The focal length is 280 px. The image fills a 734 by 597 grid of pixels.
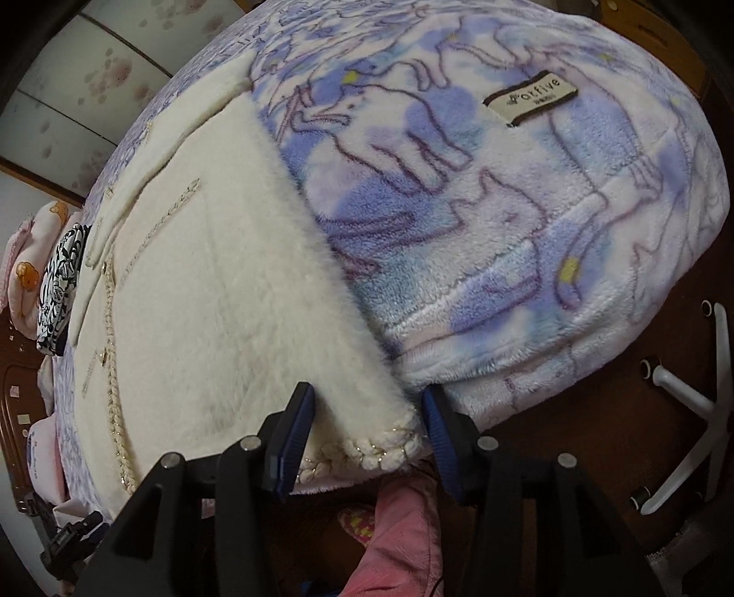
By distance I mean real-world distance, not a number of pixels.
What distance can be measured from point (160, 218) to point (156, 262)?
52 mm

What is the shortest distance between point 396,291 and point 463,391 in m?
0.05

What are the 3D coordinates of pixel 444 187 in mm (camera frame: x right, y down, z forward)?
(34, -58, 113)

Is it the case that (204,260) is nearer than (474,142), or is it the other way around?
(474,142)

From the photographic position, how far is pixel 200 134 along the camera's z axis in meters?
0.21

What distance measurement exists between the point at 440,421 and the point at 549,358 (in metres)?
0.05

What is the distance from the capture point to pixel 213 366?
0.461 ft

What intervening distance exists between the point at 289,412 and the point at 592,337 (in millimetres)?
125

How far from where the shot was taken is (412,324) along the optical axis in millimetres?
111

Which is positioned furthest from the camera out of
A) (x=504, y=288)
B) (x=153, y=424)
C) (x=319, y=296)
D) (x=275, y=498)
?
(x=153, y=424)

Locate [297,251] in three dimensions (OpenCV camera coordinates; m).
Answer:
(-0.034, -0.031, 0.128)

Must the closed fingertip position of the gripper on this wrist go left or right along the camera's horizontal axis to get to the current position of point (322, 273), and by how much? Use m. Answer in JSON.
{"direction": "left", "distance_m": 0.021}

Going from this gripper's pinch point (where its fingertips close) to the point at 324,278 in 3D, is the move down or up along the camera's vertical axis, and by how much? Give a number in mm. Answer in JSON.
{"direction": "up", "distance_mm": 53}

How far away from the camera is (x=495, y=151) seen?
0.347 ft

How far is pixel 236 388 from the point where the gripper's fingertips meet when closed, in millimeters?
70

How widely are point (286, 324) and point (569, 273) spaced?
0.12 metres

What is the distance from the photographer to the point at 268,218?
139 mm

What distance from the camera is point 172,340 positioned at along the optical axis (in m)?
0.16

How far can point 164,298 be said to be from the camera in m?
0.17

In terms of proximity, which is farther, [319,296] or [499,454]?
[319,296]

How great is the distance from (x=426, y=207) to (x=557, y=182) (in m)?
0.07

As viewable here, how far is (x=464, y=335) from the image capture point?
0.10m

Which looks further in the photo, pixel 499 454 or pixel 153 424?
pixel 153 424

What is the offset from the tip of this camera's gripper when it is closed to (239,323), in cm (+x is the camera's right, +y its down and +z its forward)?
(-6.9, -3.3, 0.8)

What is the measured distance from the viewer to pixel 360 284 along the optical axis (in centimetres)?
12.0

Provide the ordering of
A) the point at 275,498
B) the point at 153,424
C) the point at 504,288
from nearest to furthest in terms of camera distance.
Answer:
the point at 275,498 < the point at 504,288 < the point at 153,424

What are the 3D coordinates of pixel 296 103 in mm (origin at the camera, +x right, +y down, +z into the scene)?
(-54, -162, 164)
